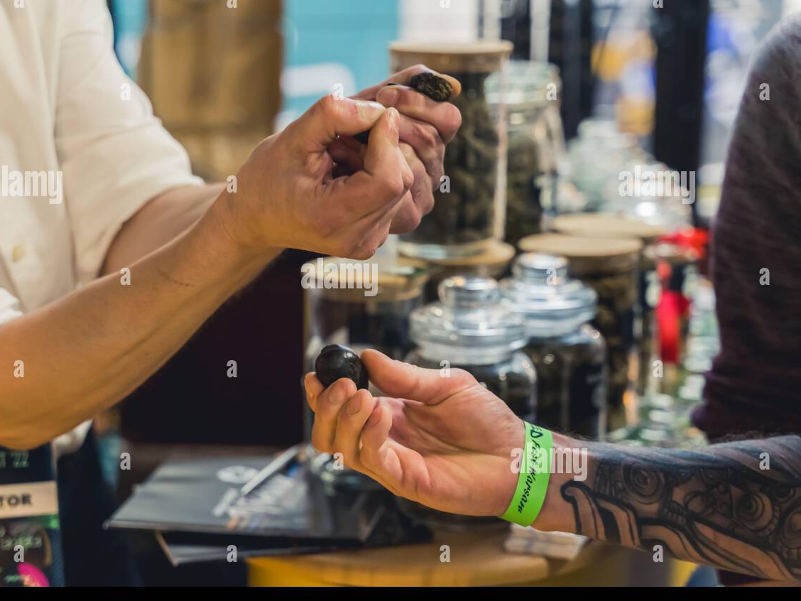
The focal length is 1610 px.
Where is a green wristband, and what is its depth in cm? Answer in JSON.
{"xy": [532, 477], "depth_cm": 108.8}
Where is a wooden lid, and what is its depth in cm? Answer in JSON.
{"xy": [451, 55], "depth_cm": 127.0}
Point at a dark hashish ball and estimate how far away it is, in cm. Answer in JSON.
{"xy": [340, 366], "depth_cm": 103.4}
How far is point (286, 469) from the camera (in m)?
1.37
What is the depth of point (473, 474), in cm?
107.5
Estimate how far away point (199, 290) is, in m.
1.10
